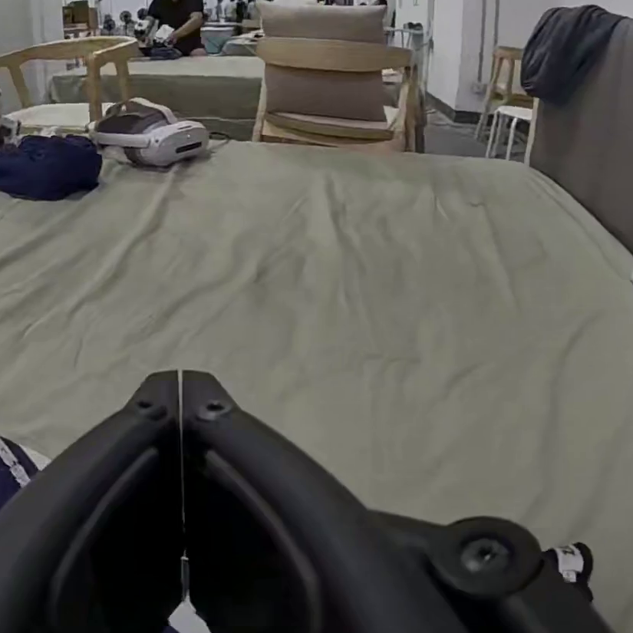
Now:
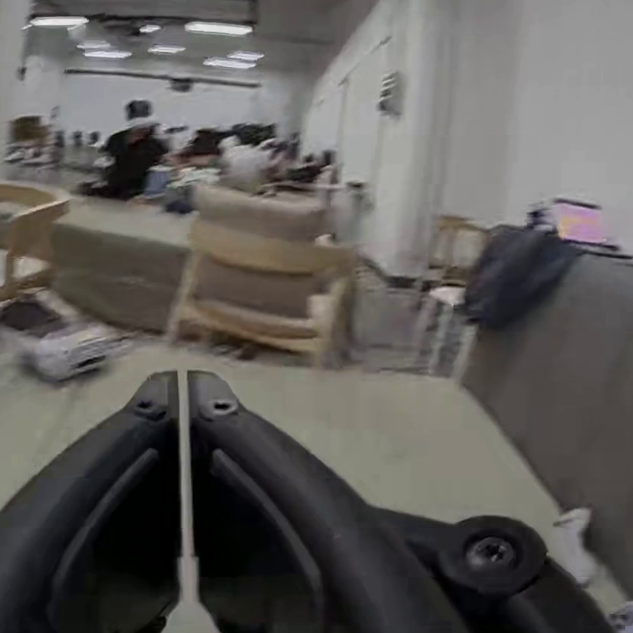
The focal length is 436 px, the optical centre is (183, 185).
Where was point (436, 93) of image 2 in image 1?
out of view
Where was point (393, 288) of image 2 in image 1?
[460, 123]
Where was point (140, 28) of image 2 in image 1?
out of view
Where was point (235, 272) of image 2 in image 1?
[306, 82]
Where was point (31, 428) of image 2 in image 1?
[144, 199]
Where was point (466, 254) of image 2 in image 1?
hidden
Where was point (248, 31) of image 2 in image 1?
out of view
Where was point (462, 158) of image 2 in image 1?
out of view
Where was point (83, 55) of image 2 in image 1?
out of view
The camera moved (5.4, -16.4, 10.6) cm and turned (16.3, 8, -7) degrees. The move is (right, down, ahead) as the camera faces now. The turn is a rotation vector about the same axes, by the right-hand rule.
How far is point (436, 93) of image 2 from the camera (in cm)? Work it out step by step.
Same point in image 1: out of view, so can't triangulate
Depth ≈ 315.0 cm
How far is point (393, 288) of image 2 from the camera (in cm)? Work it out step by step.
Same point in image 1: (460, 123)
Lens distortion: too large to triangulate
Depth ≈ 332.8 cm
